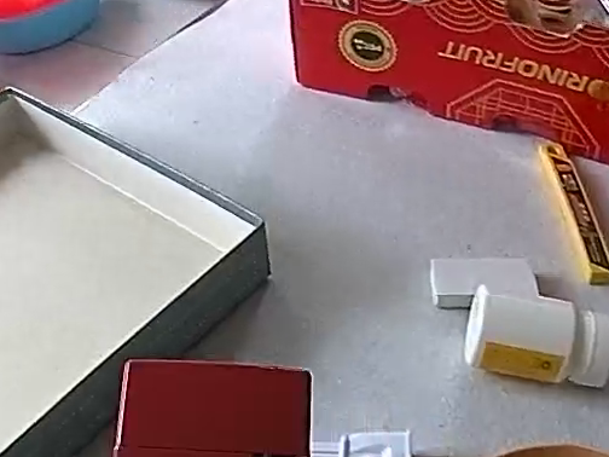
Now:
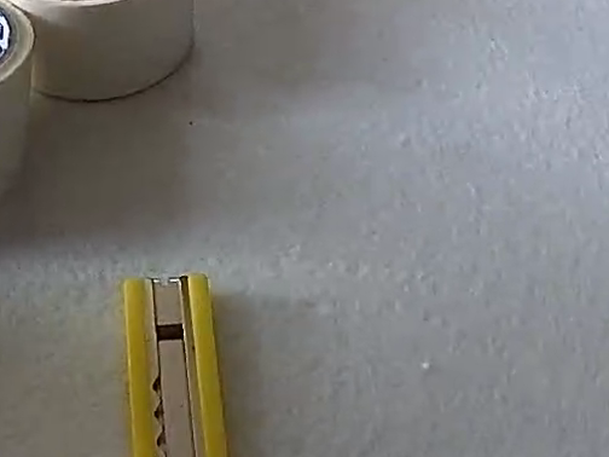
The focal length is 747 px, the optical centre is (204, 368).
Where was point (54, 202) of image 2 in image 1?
out of view
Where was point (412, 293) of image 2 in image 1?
out of view
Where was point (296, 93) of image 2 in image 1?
out of view
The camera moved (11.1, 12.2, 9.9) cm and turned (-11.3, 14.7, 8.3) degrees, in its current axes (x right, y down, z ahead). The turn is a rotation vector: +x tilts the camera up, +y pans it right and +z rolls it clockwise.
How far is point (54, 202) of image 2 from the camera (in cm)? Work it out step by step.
Same point in image 1: out of view, so can't triangulate
Estimated depth ≈ 15.6 cm
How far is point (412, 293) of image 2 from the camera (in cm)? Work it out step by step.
Same point in image 1: out of view, so can't triangulate
Estimated depth ≈ 15.0 cm
